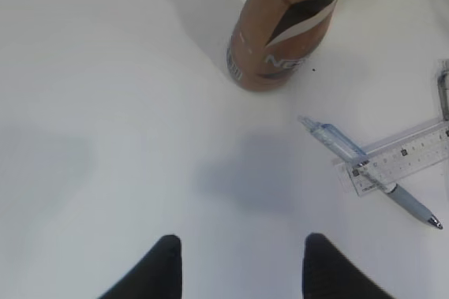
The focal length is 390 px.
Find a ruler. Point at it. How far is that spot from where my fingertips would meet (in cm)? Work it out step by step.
Where the fingertips would meet: pixel (243, 262), depth ≈ 12.0 cm
Ruler: pixel (424, 145), depth ≈ 33.9 cm
Ahead = object depth − fingertip depth = 33.9 − 12.0 = 21.9 cm
Right of the fingertips ≈ 16.0 cm
Down from the fingertips ≈ -4.5 cm
Total distance = √(ahead² + right² + down²) = √(21.9² + 16.0² + (-4.5)²) = 27.5 cm
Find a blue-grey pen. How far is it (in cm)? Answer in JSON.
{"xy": [326, 133], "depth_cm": 32.2}
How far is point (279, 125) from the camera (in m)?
0.325
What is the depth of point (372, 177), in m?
0.323
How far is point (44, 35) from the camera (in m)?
0.297
